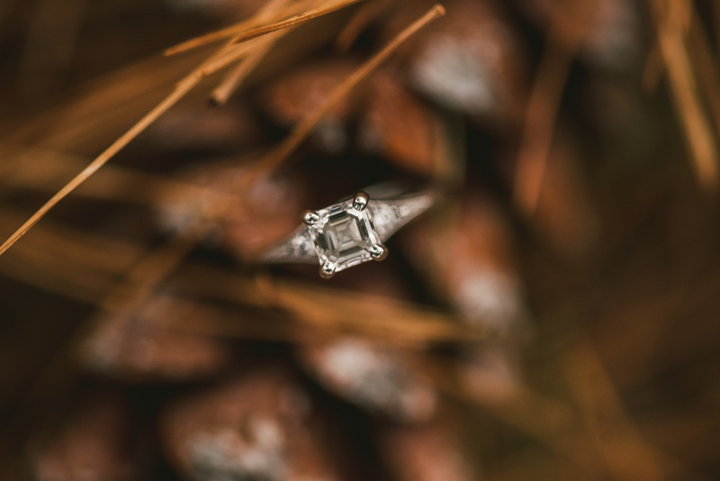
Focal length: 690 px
### What distance separates the point at (508, 203) from the camera? Measure in mm.
Approx. 78 mm.

### In three-dimensional space, how far apart are the brown pine needle near (340, 94) and the metal setting near (348, 232)? Measure in mm.
Approx. 12 mm.

### From this vantage point, how far off is the point at (13, 189)? Measure in mm.
Approx. 77 mm.

### Is the point at (20, 98) more remote from the camera than the metal setting? Yes or no?
Yes.

### From the camera, how far is the brown pine needle near (340, 94)? Measure in mm.
Approx. 60 mm.

### Say how far the point at (127, 288) is from the point at (20, 98). Measure in mm.
Approx. 30 mm.

### Give me the range from the camera to the point at (127, 288). Measure in mm.
Approx. 72 mm.

